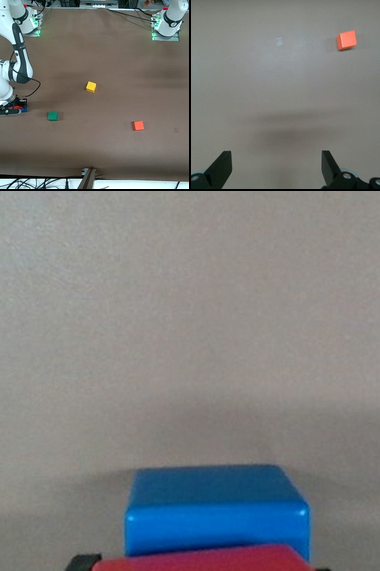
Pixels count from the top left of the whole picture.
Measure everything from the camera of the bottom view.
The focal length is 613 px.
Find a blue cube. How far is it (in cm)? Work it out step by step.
Pixel: (216, 508)
Endpoints: (127, 508), (310, 511)
Apparent size = √((310 - 127)² + (511 - 508)²) = 183 px
Real size ≈ 4.9 cm
Distance from the camera = focal length × real size / apparent size = 613 × 4.9 / 183 = 16.4 cm
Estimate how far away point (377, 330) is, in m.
0.213
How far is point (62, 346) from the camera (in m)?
0.201
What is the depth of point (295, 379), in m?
0.210
